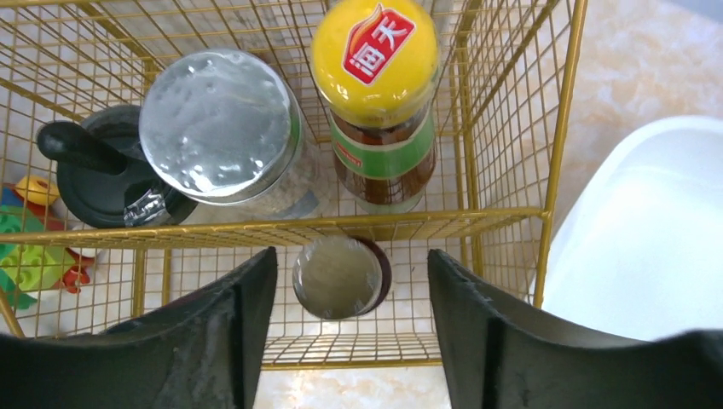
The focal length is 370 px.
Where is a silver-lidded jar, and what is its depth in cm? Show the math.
Pixel: (229, 149)
Opposite edges: (161, 176), (301, 112)
Span in the image = √((301 − 161)² + (176 − 112)²) = 154 px
Real span ≈ 5.6 cm
Depth = focal length × real span ÷ span in the image = 370 × 5.6 ÷ 154 = 13.5 cm
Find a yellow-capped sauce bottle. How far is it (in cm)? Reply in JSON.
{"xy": [375, 48], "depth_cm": 8.9}
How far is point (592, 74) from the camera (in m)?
0.317
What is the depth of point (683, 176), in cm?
27.5
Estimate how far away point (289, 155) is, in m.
0.141
